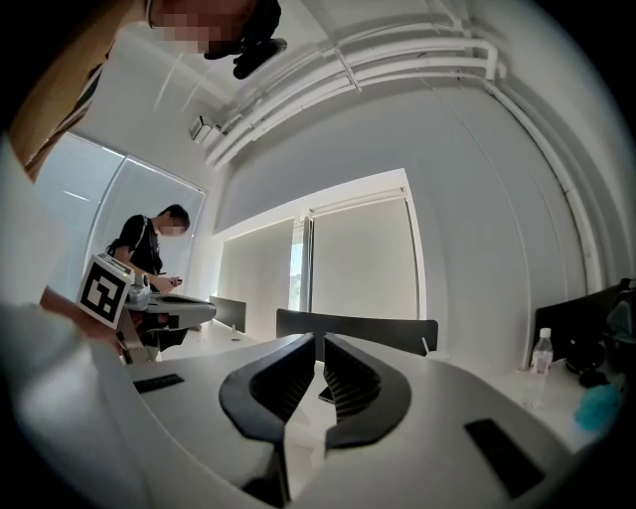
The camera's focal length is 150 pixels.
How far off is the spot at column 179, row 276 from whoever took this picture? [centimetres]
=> It's roughly 134.7 cm from the lens.
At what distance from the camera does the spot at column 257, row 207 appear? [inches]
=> Looks like 52.3 in.
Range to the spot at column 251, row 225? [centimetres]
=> Maybe 145.3 cm.
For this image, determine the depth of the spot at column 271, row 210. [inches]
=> 47.6 in.
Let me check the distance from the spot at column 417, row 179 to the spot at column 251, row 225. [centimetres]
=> Best guess: 145.4 cm.
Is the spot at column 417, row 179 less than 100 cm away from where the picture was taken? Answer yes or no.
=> Yes
